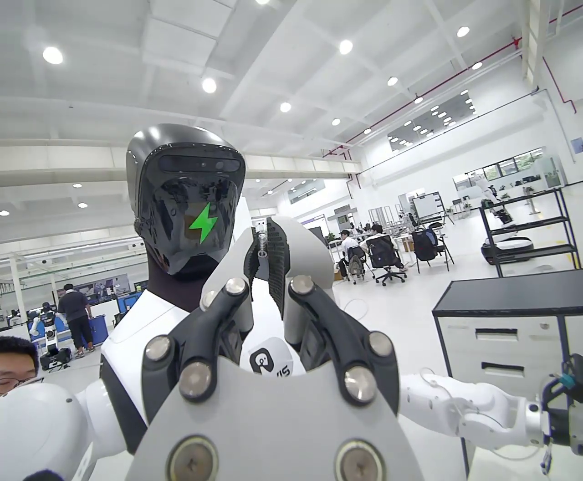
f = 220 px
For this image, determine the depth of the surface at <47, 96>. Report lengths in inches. It's roughly 124.9 in from the lens.
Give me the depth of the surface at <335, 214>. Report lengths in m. Around 7.143 m.
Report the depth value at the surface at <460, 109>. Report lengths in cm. Roughly 575.2 cm.
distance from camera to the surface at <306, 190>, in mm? Around 7321 mm.
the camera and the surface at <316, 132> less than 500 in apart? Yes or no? yes
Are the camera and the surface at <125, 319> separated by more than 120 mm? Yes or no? yes
